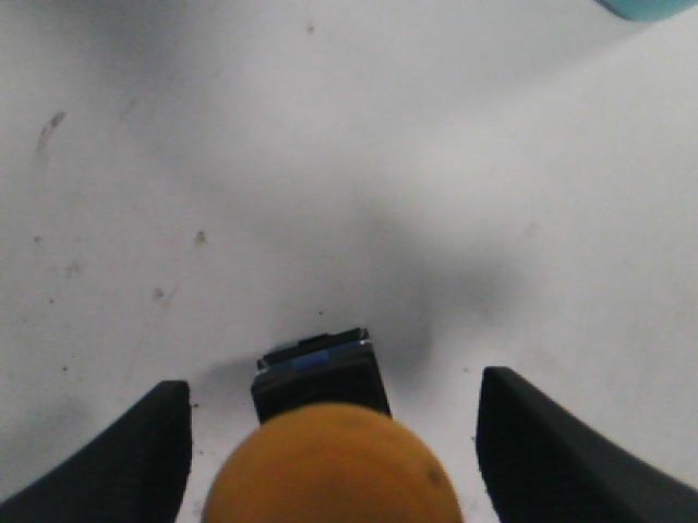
Check: pixel (398,38) nearer than 10 centimeters to camera?
=> no
Depth of pixel (642,82) from the viewer?
=> 16.0 centimeters
What is the Euclidean distance between pixel (646,430) and pixel (555,353)?
=> 3.7 centimeters
How far would I have to move to get from pixel (642,82) to pixel (398,38) in a straight line?
=> 7.4 centimeters
Tell me the distance between the camera and pixel (540,339).
=> 16.4 centimeters
What's the depth to pixel (65,311)?
=> 16.0 centimeters
How far away from the viewer does pixel (646,430) sit?
=> 16.6 centimeters
